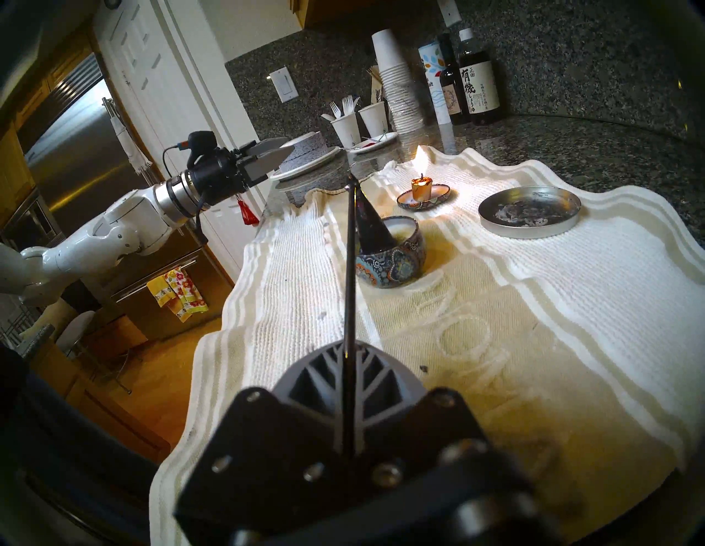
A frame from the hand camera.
Q: Which of pixel (297, 228) and pixel (379, 370) is at the front, depth-wise?
A: pixel (379, 370)
Q: Is pixel (569, 65) further away from the camera than pixel (371, 95)? Return a boolean.
A: false
Q: Does pixel (206, 36) lie beyond 200 cm of the camera? Return a boolean.
A: false
Q: What's the depth to pixel (122, 237)?
A: approximately 38.1 cm
Q: Depth to pixel (333, 355), please.
A: approximately 11.0 cm
Q: Give an estimate of the distance between pixel (206, 36) and pixel (371, 95).
A: approximately 66.7 cm
